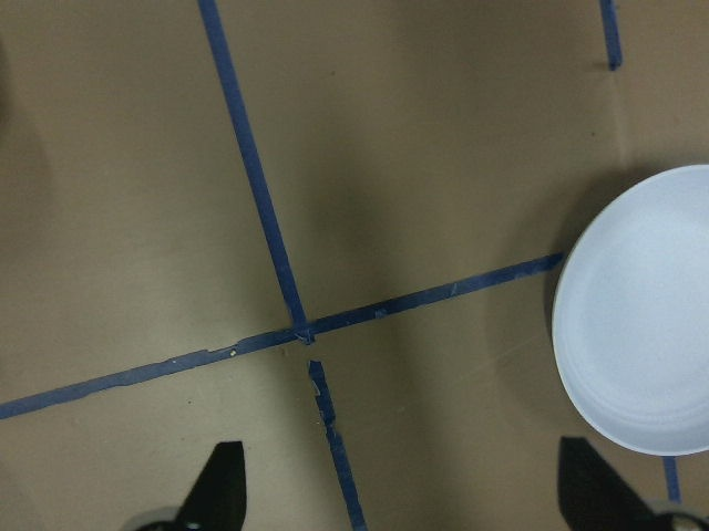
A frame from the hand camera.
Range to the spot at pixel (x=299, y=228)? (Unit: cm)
32.5

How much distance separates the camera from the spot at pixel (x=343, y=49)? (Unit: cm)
31.0

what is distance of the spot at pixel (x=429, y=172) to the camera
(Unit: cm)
33.0

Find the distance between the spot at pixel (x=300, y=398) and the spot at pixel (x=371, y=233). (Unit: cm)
12.0

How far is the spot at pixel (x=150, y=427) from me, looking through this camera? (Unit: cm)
33.4

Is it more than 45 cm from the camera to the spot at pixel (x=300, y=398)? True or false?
False

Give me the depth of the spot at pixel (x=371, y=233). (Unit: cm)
33.2

